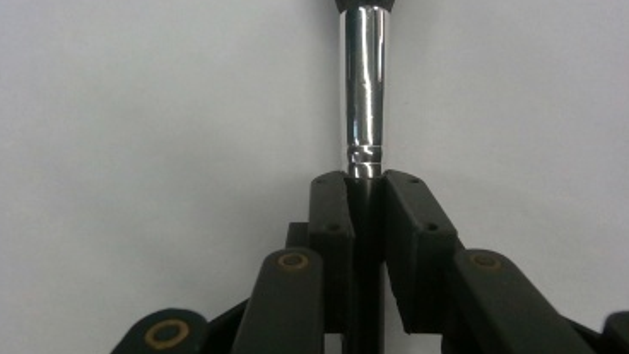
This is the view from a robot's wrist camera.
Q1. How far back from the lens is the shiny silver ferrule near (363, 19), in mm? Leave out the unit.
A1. 91

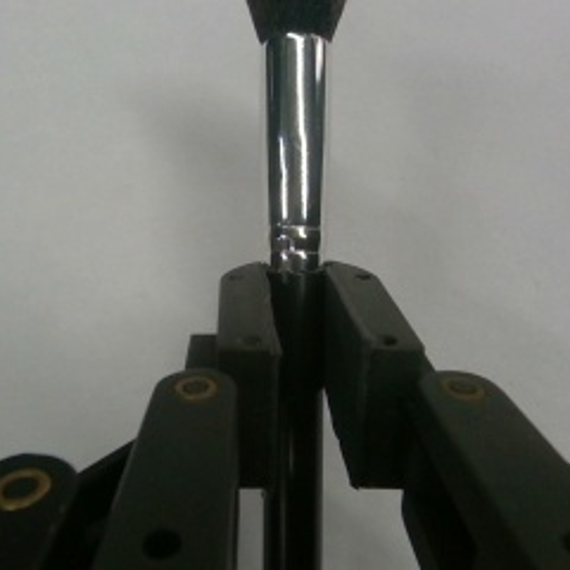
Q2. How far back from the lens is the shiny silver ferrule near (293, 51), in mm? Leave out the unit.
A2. 89

